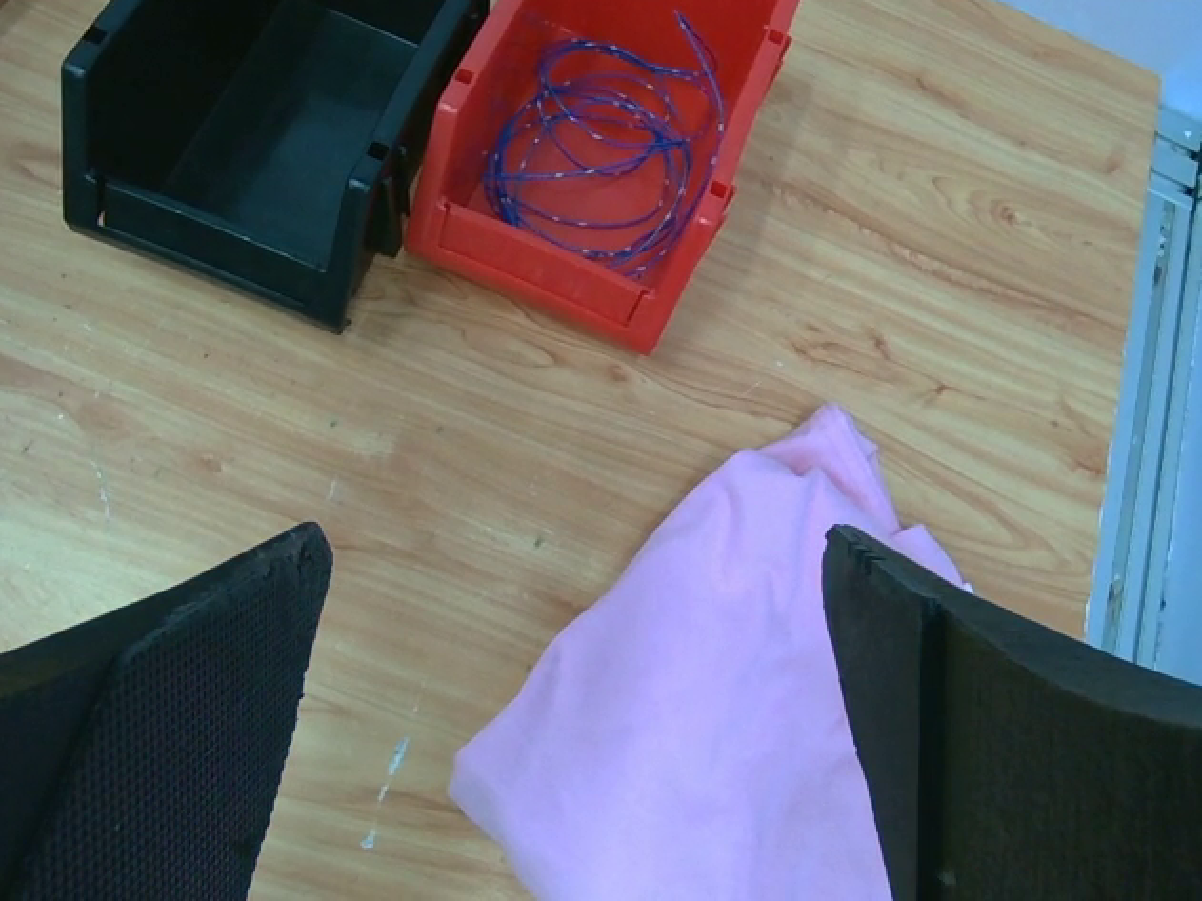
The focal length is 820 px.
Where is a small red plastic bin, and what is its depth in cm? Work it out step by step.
Location: (507, 48)
Endpoints: (462, 61), (734, 176)
Apparent size = √((734 - 462)² + (176 - 61)²) = 295 px
Actual size ≈ 12.0 cm
Distance = focal length × actual size / apparent size = 820 × 12.0 / 295 = 33.4 cm
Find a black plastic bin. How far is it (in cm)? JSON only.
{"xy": [250, 92], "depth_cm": 39.3}
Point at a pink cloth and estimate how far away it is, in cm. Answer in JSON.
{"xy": [660, 781], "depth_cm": 31.7}
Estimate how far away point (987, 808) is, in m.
0.09
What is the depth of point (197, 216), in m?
0.33
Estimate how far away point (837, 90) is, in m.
0.47
